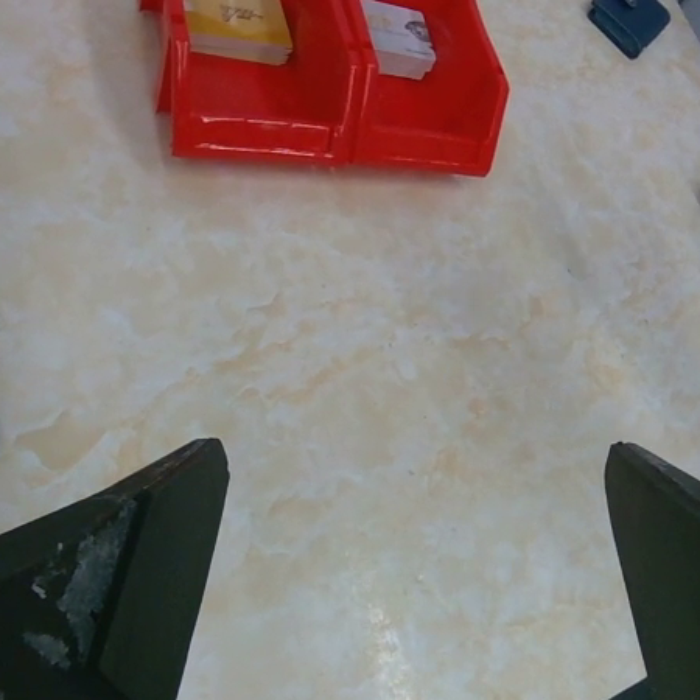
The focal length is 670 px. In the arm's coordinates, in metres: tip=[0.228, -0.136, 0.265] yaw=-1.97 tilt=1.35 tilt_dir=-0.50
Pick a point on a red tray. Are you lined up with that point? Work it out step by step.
Red tray: at (315, 109)
Where the gripper would land, going straight down: (217, 603)
Gap right in the image ≈ 0.020 m
Gap up in the image ≈ 0.337 m
Image right, in the arm's axes = (cos(yaw), sin(yaw)) = (cos(-1.97), sin(-1.97)) = (-0.389, -0.921)
Image up, in the arm's axes = (-sin(yaw), cos(yaw)) = (0.921, -0.389)
Move = gap right × image right + gap up × image up = 0.020 × (-0.389, -0.921) + 0.337 × (0.921, -0.389) = (0.303, -0.150) m
Goal = tip + move = (0.228, -0.136) + (0.303, -0.150) = (0.531, -0.286) m
Length of the move = √(0.303² + (-0.150)²) = 0.338 m
Lined up (within 0.02 m)? 0.338 ≥ 0.02, so no
